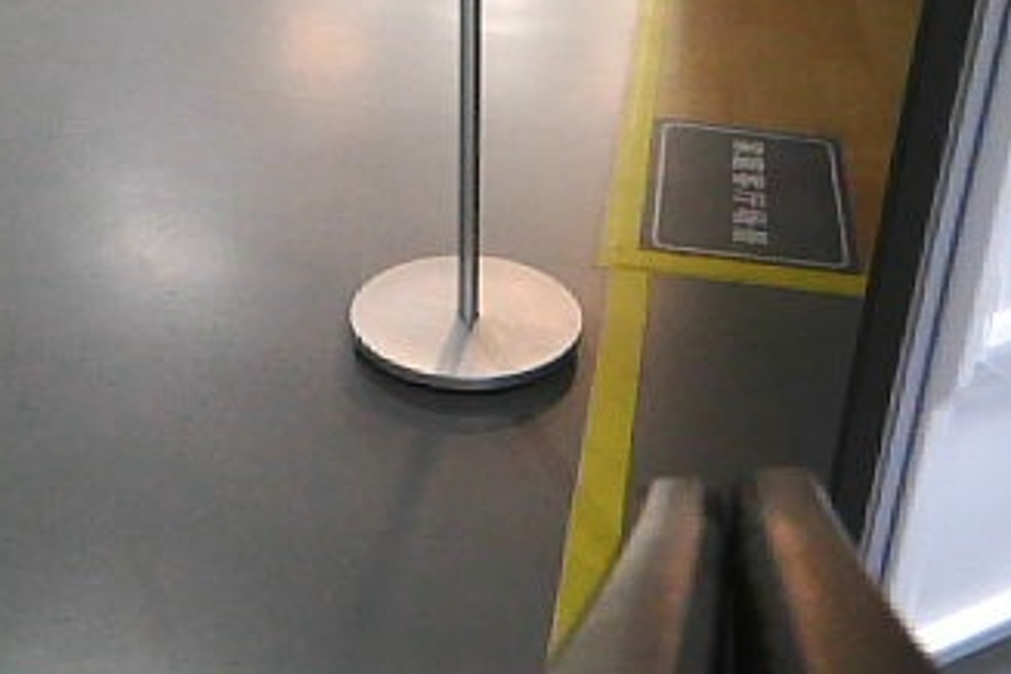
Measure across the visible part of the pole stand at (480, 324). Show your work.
Real size ≈ 26.2 cm
Edge pixels: (354, 324), (579, 324)
Size in pixels = 579 − 354 = 225 px
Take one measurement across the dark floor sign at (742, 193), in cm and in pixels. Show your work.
Real size ≈ 28.8 cm
Edge pixels: (653, 183), (844, 205)
Size in pixels = √((844 − 653)² + (205 − 183)²) = 192 px
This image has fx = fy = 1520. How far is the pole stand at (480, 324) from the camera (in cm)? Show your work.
Distance = focal length × real size / size in pixels = 1520 × 26.2 / 225 = 177.0 cm
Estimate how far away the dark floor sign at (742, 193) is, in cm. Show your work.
Distance = focal length × real size / size in pixels = 1520 × 28.8 / 192 = 228.0 cm
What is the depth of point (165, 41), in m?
2.53
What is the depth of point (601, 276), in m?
2.01
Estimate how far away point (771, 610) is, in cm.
9.4
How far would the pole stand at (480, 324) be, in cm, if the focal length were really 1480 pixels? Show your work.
Distance = focal length × real size / size in pixels = 1480 × 26.2 / 225 = 172.3 cm
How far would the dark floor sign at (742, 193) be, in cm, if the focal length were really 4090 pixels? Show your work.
Distance = focal length × real size / size in pixels = 4090 × 28.8 / 192 = 613.5 cm
